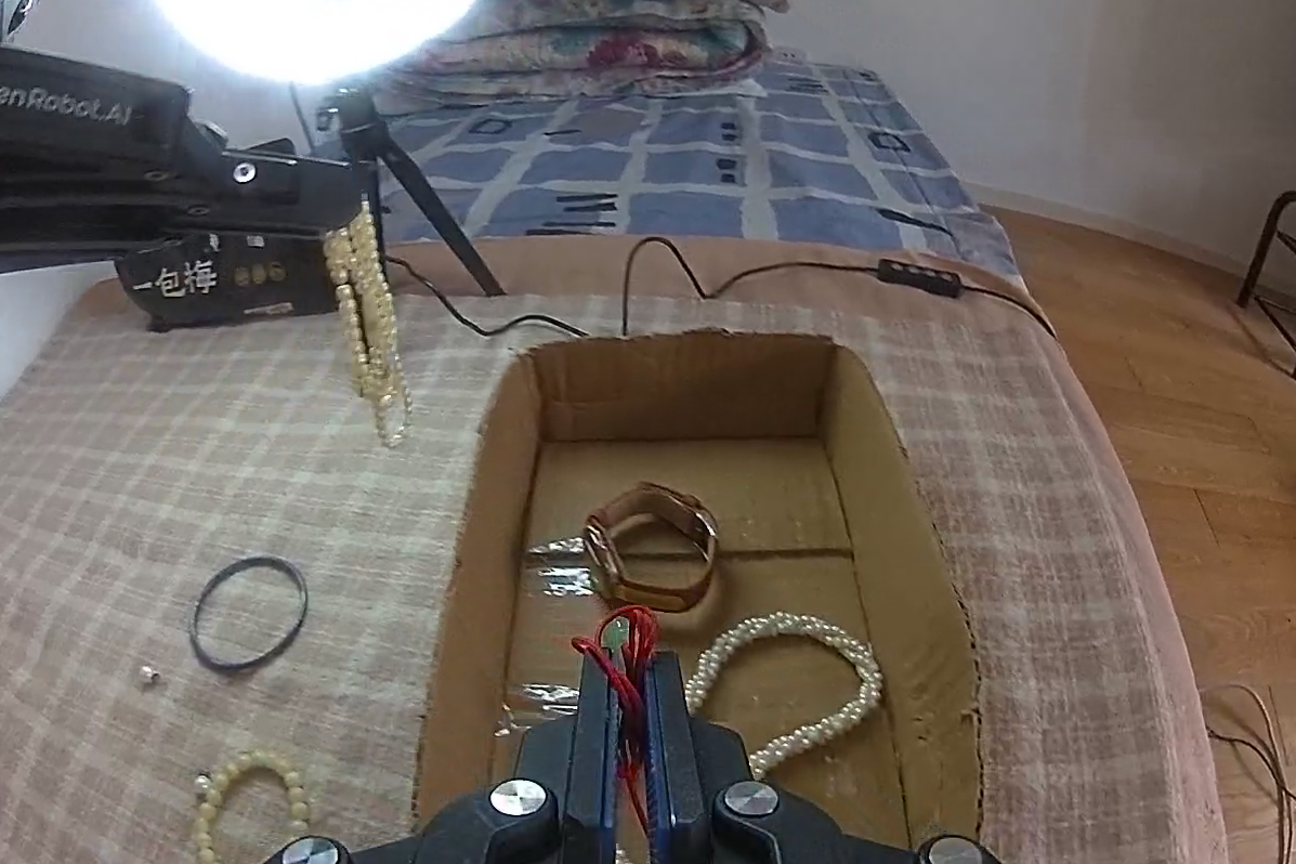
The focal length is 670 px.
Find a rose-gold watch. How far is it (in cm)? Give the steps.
Pixel: (644, 498)
Edges: (583, 533), (716, 558)
Size in the image = √((716 − 583)² + (558 − 533)²) = 135 px
True size ≈ 6.2 cm
Depth = focal length × true size / size in the image = 670 × 6.2 / 135 = 30.8 cm
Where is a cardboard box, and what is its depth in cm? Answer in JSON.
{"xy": [776, 430], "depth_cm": 34.9}
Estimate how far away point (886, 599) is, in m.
0.257
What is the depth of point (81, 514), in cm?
35.3
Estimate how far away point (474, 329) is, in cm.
45.2
